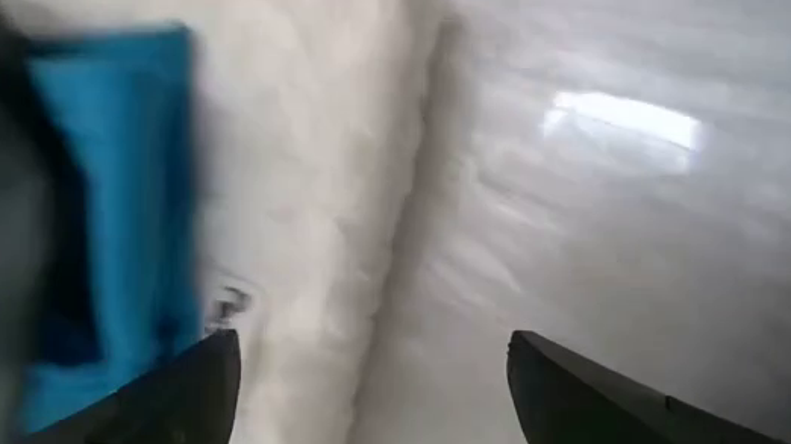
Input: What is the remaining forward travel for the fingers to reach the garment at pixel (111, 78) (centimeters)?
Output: 3.1 centimeters from the fingertips.
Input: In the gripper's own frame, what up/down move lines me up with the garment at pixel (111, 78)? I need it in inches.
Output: It's 2.3 inches up in the gripper's frame.
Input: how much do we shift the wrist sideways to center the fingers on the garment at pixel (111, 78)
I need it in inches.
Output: It's 2.5 inches to the left.
